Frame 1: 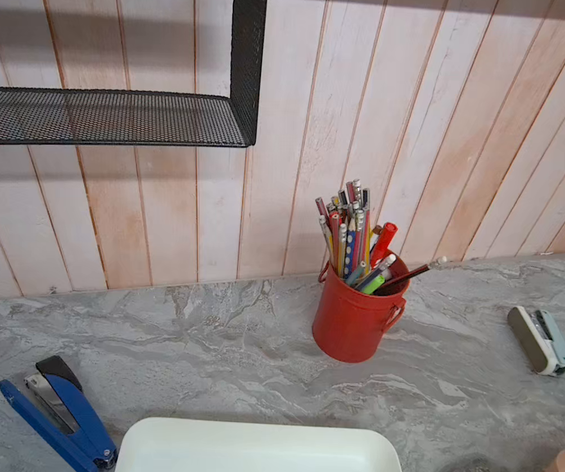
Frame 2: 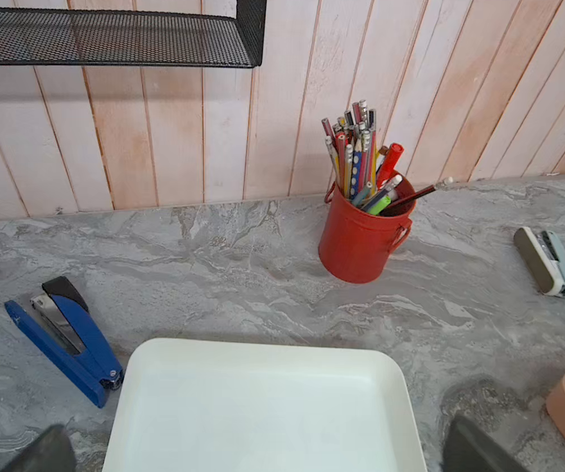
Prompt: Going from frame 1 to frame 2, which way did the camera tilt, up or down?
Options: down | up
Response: down

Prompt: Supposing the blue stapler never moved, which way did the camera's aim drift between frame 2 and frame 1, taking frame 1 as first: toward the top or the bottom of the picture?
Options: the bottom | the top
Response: the bottom

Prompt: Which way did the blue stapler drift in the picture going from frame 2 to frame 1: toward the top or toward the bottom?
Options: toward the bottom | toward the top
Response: toward the bottom

